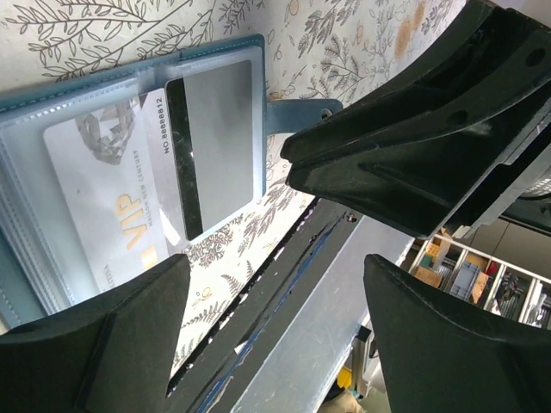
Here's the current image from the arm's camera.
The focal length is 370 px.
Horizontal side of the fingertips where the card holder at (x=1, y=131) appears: left
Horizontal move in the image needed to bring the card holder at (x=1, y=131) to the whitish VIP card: right.
